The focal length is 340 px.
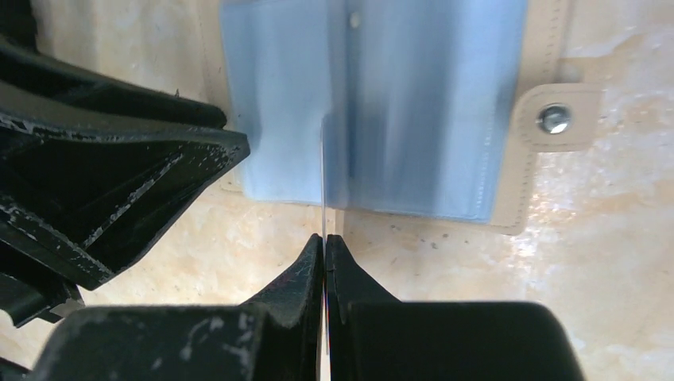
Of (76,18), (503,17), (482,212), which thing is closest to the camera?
(503,17)

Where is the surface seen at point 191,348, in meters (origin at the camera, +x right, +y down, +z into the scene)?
(-0.013, 0.014, 0.031)

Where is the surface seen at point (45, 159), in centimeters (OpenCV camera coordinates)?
(-8.9, -1.0, 10.3)

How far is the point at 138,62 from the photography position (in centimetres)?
19.4

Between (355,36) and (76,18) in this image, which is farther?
(76,18)

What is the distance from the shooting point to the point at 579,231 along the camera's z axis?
146 mm

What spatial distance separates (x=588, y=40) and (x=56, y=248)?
0.199m

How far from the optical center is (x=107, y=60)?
20.1 centimetres

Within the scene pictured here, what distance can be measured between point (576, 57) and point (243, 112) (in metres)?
0.147

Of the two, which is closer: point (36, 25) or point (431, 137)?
point (431, 137)

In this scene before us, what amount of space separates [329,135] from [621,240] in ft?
0.437

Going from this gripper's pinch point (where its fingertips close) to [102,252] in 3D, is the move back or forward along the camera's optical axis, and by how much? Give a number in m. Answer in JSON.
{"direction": "back", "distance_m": 0.023}

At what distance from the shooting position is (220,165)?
0.518 ft

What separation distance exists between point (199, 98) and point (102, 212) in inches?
3.51

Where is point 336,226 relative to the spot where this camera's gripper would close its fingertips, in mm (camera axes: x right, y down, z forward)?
(4, -2, 34)

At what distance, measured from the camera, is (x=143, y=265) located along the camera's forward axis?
0.795 ft

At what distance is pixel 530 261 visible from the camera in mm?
157

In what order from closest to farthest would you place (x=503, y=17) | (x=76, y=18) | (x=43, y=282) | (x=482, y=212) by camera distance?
(x=43, y=282) → (x=503, y=17) → (x=482, y=212) → (x=76, y=18)

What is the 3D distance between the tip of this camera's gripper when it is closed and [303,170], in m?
0.042

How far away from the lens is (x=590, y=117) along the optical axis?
4.69 inches

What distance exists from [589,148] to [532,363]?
0.139m

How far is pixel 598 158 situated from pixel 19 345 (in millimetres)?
485

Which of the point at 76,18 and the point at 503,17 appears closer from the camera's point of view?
the point at 503,17

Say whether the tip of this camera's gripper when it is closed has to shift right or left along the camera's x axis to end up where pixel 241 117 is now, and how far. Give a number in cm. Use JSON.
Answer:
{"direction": "left", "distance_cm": 4.6}

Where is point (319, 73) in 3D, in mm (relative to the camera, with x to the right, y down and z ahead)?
(-8, -54, 155)

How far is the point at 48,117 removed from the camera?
0.305 feet

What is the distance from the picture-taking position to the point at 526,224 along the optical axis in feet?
0.500
